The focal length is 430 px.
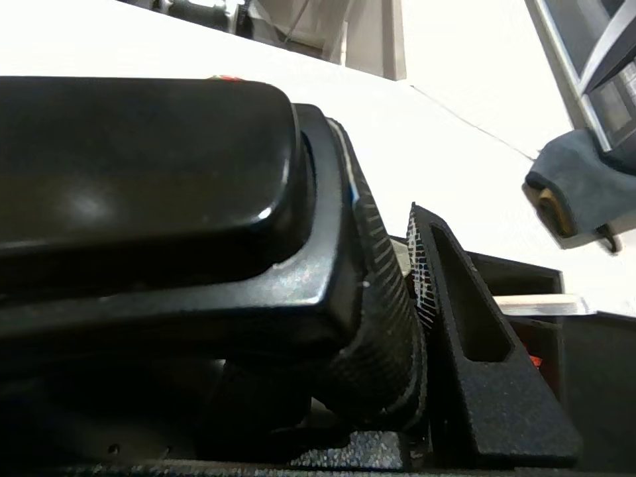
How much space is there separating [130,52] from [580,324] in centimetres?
50.6

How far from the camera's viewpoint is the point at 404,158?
44.8 cm

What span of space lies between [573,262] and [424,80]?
27.0cm

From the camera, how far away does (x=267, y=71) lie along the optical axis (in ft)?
1.534

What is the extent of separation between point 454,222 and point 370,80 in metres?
0.202

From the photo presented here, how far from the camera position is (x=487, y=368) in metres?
0.069

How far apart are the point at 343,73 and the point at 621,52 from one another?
0.315 m

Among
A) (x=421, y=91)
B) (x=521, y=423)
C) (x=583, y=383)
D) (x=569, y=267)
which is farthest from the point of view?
(x=421, y=91)

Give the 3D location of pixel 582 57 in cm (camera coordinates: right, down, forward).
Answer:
(33.7, -23.0, 53.2)

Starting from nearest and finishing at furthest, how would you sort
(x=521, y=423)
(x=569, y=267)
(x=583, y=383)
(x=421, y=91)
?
(x=521, y=423) < (x=583, y=383) < (x=569, y=267) < (x=421, y=91)

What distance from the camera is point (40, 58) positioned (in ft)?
1.319

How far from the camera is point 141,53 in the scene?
1.433ft

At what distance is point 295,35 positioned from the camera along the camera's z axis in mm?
1449

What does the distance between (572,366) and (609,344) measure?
54 millimetres

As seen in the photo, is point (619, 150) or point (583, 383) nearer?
point (583, 383)

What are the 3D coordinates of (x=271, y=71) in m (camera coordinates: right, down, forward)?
(-0.051, -0.182, 0.469)

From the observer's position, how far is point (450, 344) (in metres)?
0.072

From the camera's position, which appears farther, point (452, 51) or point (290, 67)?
point (452, 51)

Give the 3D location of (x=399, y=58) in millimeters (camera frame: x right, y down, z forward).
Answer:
(106, -233, 551)

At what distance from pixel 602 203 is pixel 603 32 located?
222mm

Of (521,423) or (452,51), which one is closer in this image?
(521,423)

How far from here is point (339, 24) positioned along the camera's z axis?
1310 millimetres

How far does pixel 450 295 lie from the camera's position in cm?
8.4
